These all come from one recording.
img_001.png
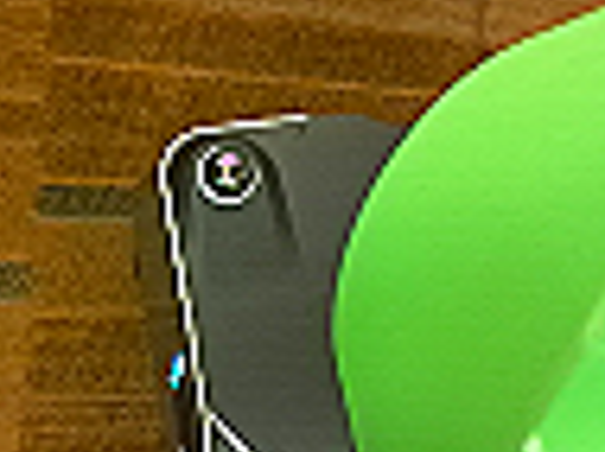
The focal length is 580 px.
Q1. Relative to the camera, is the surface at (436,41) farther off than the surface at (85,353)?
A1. yes

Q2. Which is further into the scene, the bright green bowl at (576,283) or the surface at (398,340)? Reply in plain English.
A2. Of the pair the bright green bowl at (576,283) and the surface at (398,340), the one farther out is the surface at (398,340).

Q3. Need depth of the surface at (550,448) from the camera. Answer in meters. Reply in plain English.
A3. The scene depth at the surface at (550,448) is 0.177 m.

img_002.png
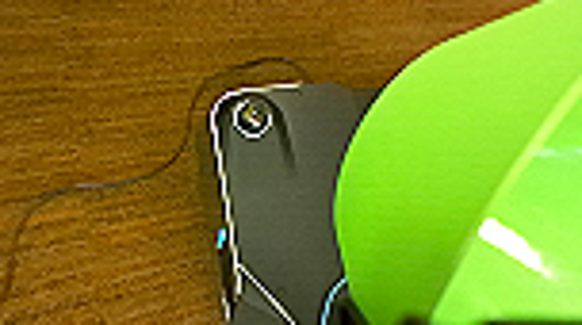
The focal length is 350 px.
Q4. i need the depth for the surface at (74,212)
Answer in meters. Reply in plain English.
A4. Looking through the camera, the surface at (74,212) is about 0.688 m away.

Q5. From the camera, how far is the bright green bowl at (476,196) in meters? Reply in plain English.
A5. From where the picture was taken, the bright green bowl at (476,196) is about 0.096 m away.

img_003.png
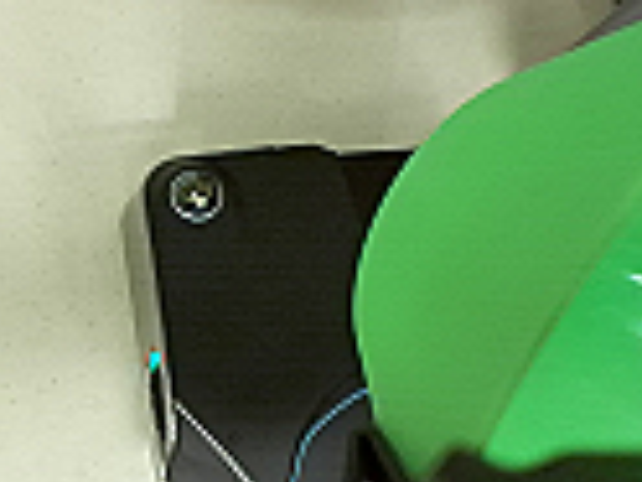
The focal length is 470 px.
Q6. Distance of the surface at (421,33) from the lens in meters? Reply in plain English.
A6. The surface at (421,33) is at a depth of 0.971 m.

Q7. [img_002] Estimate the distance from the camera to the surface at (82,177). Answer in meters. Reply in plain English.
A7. The range from the camera to the surface at (82,177) is 0.693 m.

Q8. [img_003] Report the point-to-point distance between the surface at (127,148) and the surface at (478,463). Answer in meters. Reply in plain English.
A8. The segment joining the surface at (127,148) and the surface at (478,463) has a length of 0.796 m.

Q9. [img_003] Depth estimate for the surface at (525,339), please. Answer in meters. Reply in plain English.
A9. Seen from the camera, the surface at (525,339) lies at a depth of 0.110 m.

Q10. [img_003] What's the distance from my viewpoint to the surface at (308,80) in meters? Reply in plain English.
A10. The surface at (308,80) appears at a camera distance of 0.893 m.

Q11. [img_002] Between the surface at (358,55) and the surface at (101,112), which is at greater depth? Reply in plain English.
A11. Given the surface at (358,55) and the surface at (101,112), the farther one from the lens is the surface at (358,55).

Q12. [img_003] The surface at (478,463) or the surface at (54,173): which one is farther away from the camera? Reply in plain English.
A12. When the surface at (478,463) and the surface at (54,173) are compared by camera distance, the farther is the surface at (54,173).

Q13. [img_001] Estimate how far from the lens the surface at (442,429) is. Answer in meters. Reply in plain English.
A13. The distance between the lens and the surface at (442,429) is 0.110 m.

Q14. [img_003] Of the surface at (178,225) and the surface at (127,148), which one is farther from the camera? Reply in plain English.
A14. Of the pair the surface at (127,148) and the surface at (178,225), the one farther out is the surface at (127,148).

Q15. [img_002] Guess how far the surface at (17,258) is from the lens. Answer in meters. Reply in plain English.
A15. The distance from the camera to the surface at (17,258) is 0.712 m.

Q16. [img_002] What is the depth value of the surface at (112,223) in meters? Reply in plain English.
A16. The depth of the surface at (112,223) is 0.707 m.

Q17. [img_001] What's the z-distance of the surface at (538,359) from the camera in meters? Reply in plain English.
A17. The camera is separated from the surface at (538,359) by 0.096 m.

